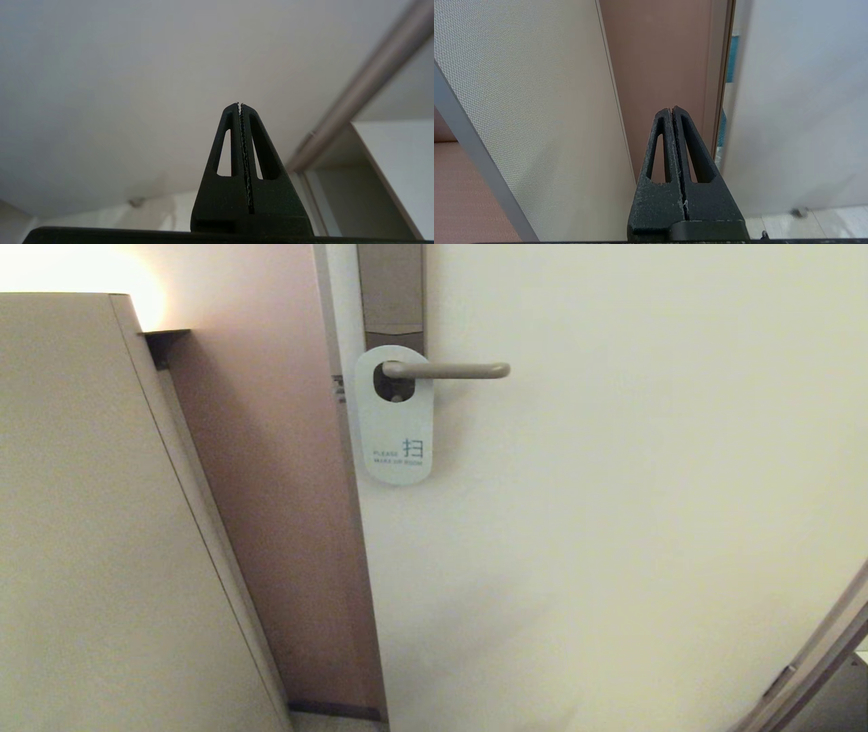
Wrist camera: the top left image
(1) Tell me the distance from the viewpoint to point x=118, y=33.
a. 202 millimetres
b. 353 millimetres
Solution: b
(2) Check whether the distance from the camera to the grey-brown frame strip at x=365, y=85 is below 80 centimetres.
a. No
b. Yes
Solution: b
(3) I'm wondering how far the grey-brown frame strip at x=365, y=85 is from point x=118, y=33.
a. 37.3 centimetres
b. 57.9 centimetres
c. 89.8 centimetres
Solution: b
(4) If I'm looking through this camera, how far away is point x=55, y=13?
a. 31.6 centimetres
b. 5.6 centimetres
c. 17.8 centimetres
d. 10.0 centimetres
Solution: a
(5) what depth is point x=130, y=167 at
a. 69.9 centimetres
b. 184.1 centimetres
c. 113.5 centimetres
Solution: a
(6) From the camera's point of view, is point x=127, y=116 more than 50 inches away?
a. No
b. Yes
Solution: a
